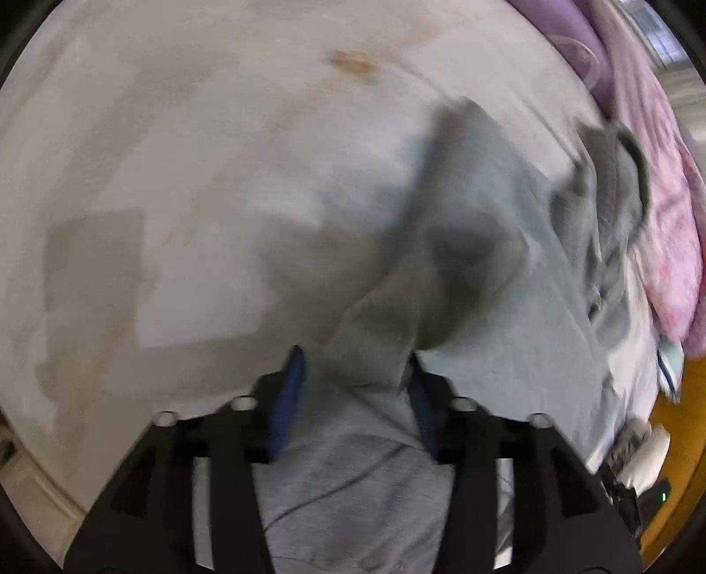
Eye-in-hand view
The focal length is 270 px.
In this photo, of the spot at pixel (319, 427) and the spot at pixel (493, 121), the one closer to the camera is the spot at pixel (319, 427).
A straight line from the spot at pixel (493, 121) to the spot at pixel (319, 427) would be 238mm long.
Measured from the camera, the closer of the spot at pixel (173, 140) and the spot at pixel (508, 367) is the spot at pixel (173, 140).
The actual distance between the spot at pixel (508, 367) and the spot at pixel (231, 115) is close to 235mm.
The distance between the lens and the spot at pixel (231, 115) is 117mm.
